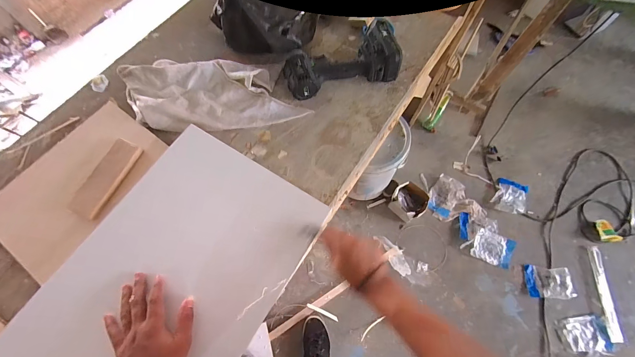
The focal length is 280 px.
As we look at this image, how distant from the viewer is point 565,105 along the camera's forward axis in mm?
1575

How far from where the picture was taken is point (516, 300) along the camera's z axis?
1.211m

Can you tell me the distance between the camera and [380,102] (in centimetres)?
61.9

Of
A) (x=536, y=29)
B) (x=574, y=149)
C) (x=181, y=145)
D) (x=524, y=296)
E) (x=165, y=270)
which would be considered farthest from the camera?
(x=574, y=149)

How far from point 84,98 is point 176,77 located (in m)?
0.193

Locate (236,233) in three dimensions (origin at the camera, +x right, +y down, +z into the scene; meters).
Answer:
(-0.138, 0.094, 0.478)

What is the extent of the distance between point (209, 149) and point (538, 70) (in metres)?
1.963

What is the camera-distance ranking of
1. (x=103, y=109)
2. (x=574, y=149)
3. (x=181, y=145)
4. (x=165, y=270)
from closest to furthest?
(x=165, y=270) → (x=181, y=145) → (x=103, y=109) → (x=574, y=149)

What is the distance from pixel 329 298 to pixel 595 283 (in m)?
1.164

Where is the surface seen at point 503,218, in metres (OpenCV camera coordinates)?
(0.897, 0.192, 1.358)

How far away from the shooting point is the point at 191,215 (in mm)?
506

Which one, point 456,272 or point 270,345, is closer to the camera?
point 270,345

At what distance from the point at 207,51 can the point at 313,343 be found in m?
1.078

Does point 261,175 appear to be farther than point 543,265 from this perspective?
No

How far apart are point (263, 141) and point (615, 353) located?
5.459 feet

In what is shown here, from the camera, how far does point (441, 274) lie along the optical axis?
125.4 centimetres

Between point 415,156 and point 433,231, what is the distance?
39.6 centimetres

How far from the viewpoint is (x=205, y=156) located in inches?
20.91

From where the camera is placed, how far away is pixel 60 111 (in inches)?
23.72

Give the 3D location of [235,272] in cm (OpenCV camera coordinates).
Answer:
(-13.4, 15.4, 45.8)

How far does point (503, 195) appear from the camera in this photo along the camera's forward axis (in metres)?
1.390

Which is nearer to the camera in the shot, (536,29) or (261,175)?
(261,175)

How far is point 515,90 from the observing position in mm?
1632
